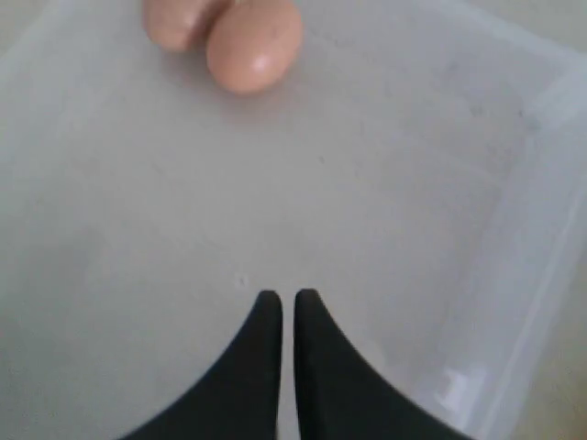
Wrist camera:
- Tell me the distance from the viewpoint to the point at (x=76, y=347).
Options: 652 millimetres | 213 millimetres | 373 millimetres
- 213 millimetres
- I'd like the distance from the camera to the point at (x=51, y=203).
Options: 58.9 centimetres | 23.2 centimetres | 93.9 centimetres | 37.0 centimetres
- 23.2 centimetres
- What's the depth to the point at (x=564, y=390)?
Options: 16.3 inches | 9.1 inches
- 9.1 inches
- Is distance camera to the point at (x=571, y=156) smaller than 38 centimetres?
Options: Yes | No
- Yes
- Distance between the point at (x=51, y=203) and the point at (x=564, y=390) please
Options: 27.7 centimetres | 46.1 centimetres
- 27.7 centimetres
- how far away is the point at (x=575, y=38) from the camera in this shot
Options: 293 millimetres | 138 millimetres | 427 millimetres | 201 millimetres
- 293 millimetres
